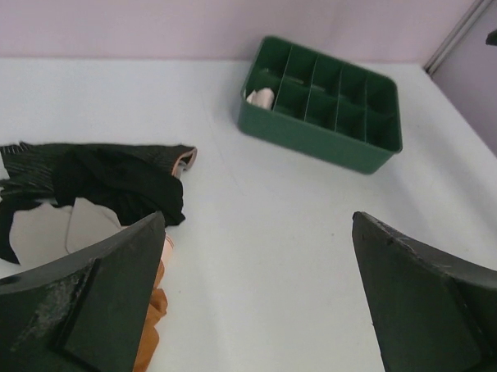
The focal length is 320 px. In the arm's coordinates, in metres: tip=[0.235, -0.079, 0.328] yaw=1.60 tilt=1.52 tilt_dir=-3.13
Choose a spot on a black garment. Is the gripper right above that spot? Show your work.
Black garment: at (111, 176)
Spot straight below the gripper: (202, 340)
Offset right in the picture ≈ -0.148 m
Offset up in the picture ≈ 0.188 m
Picture right, in the arm's axes = (cos(yaw), sin(yaw)) = (cos(1.60), sin(1.60)) = (-0.029, 1.000)
Picture up, in the arm's axes = (-sin(yaw), cos(yaw)) = (-1.000, -0.029)
Move = offset right × picture right + offset up × picture up = -0.148 × (-0.029, 1.000) + 0.188 × (-1.000, -0.029) = (-0.184, -0.153) m
Target = tip + move = (0.235, -0.079) + (-0.184, -0.153) = (0.051, -0.232) m
Length of the move = √((-0.184)² + (-0.153)²) = 0.239 m
Lined up (within 0.02 m)? 0.239 ≥ 0.02, so no
